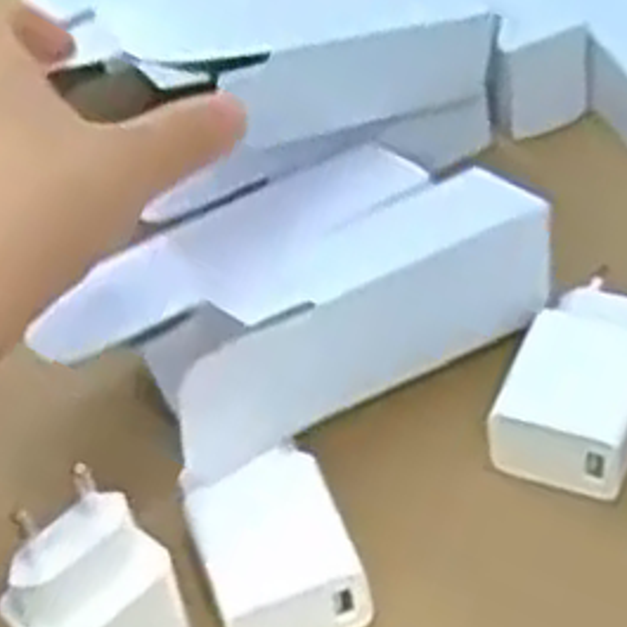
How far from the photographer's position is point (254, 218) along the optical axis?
1.616 ft

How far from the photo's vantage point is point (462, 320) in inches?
18.12

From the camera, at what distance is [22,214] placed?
377mm

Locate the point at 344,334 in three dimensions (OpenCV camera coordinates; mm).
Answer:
(9, 6, 435)

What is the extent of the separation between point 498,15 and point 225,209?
0.114m

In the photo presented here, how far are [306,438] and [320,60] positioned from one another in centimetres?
13.5

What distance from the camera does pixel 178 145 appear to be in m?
0.406

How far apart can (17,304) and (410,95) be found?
19.2cm

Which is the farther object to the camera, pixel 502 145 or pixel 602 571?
pixel 502 145

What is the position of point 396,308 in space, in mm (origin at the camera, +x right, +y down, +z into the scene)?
(24, -1, 443)

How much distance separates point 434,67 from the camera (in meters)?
0.517

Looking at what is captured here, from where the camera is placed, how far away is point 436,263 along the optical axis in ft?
1.460

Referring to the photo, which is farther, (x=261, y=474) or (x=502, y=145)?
(x=502, y=145)

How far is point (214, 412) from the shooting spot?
16.55 inches

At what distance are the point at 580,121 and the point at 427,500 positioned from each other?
0.186 m

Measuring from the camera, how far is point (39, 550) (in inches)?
14.71

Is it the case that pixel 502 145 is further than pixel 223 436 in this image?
Yes

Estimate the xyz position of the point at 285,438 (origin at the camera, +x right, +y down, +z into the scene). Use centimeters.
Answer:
(-0.8, 3.6, 44.0)

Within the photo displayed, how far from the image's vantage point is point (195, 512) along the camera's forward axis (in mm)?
422

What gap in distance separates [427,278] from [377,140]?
8.4cm

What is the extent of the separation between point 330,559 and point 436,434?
0.060 metres

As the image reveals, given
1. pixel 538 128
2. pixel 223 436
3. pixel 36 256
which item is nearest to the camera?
pixel 36 256

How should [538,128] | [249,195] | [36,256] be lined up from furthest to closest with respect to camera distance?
[538,128]
[249,195]
[36,256]
